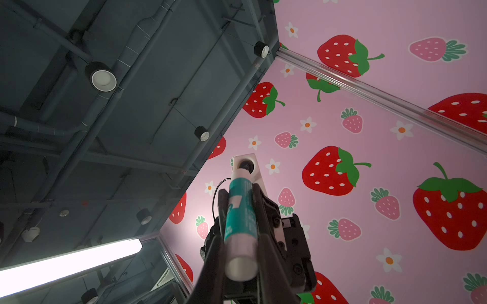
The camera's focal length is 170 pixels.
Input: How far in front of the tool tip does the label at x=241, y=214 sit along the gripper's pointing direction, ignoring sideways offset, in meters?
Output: The label at x=241, y=214: 0.008 meters.
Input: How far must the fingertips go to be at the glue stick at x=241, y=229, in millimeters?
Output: The glue stick at x=241, y=229 is 14 millimeters away.
